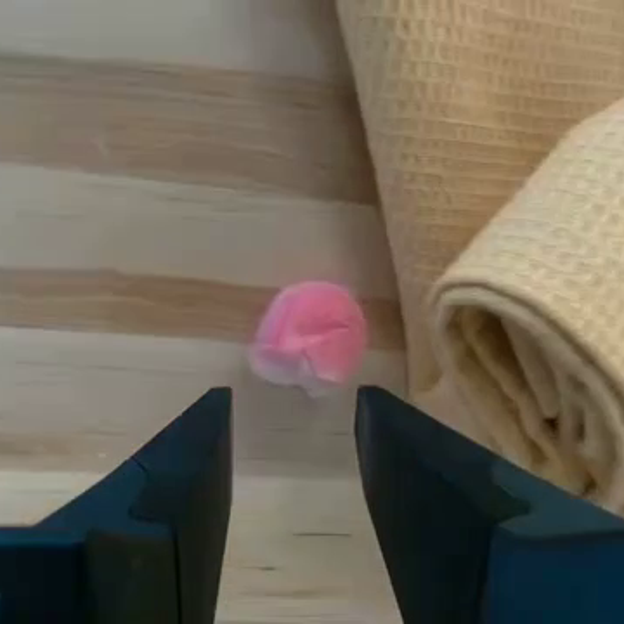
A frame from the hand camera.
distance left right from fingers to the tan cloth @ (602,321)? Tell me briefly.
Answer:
5.6 centimeters right, approximately.
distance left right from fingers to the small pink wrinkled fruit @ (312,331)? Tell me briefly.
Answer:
0.5 centimeters right, approximately.
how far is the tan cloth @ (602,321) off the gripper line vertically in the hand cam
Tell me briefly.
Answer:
1.8 centimeters up.
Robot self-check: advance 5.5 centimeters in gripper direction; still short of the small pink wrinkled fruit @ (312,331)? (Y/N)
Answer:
N
